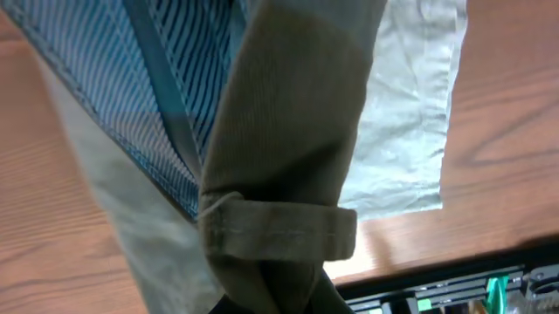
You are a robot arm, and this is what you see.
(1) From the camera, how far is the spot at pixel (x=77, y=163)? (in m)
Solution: 0.273 m
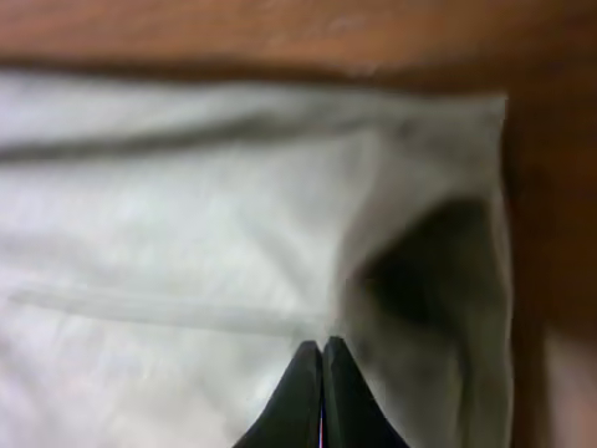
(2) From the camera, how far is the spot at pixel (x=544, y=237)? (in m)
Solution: 0.084 m
